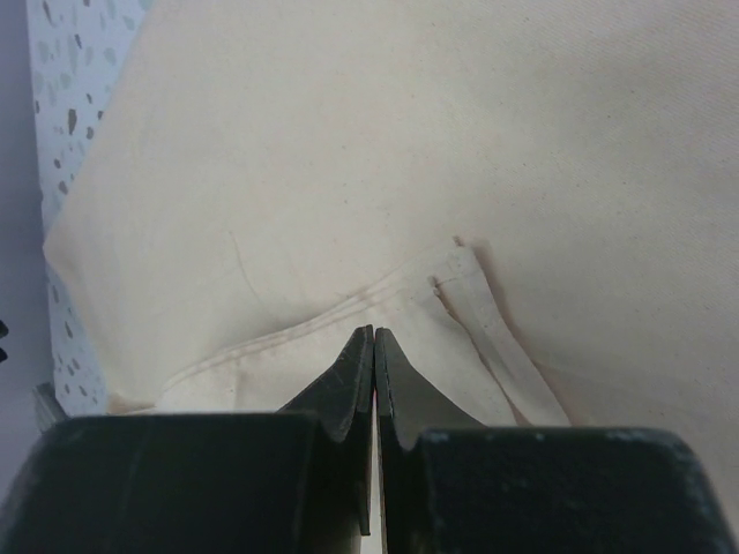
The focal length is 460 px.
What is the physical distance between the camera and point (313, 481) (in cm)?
3.8

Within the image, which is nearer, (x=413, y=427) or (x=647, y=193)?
(x=413, y=427)

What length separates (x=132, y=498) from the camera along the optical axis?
3.0 cm

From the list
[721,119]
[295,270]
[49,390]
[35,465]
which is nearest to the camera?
[35,465]

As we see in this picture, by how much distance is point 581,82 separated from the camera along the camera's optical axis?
0.406 ft

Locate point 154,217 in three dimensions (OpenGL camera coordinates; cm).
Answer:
(-14.7, 4.4, -29.6)

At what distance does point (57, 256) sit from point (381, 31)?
428 mm

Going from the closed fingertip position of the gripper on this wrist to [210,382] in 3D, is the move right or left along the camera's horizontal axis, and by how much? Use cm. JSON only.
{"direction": "left", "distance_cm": 7.2}

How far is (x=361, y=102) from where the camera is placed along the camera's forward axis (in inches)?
6.74

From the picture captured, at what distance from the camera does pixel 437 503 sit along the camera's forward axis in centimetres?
3.0

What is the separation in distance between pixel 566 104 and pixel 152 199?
25.9 cm

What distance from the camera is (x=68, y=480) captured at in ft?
0.102

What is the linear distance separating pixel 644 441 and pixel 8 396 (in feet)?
2.498

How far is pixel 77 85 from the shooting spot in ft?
1.082

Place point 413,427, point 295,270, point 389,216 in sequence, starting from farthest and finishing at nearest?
point 295,270
point 389,216
point 413,427

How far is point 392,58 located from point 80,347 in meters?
0.455

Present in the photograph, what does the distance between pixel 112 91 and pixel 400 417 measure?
32.0 centimetres

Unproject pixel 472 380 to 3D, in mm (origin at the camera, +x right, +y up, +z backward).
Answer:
(33, -33, -158)

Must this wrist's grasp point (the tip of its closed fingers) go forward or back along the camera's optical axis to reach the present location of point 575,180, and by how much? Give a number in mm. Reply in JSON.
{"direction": "back", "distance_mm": 19}

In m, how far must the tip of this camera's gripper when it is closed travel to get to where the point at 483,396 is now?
0.043

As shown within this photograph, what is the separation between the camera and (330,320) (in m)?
0.196

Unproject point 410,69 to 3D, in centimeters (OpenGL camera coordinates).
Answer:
(1.1, 7.4, -15.5)

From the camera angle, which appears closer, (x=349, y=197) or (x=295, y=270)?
(x=349, y=197)

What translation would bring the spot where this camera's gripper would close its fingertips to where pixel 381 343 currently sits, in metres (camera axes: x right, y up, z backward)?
(0.002, 0.001, 0.022)

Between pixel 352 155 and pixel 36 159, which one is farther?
pixel 36 159

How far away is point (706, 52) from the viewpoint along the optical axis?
106 millimetres
